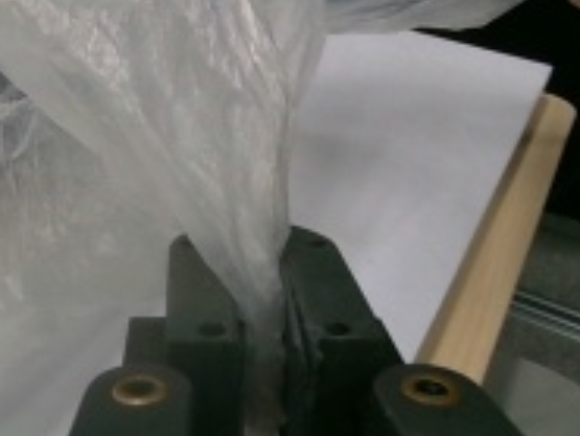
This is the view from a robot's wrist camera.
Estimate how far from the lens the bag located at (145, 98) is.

about 9.8 cm

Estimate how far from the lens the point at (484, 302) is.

about 34.8 cm

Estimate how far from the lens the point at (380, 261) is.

about 33.9 cm

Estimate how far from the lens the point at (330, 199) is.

about 37.6 cm

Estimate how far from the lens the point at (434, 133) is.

about 46.0 cm

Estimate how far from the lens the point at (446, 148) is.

about 44.4 cm

